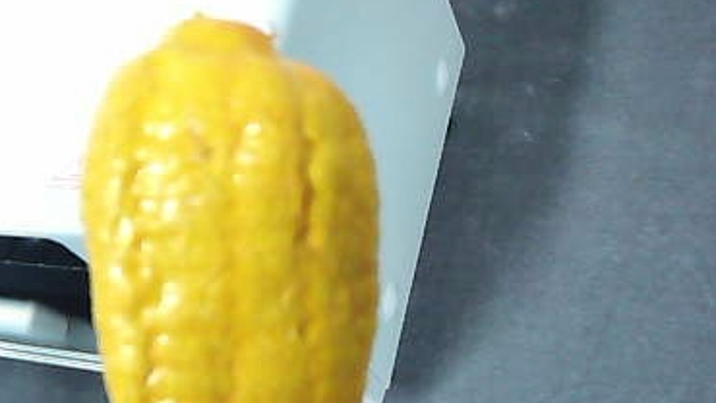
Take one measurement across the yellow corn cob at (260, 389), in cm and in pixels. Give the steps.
True span ≈ 3.2 cm
Edges: (107, 389), (362, 389)
Span in the image = 362 - 107 = 255 px
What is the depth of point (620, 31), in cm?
46.2
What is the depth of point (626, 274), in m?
0.41
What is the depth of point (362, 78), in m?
0.34
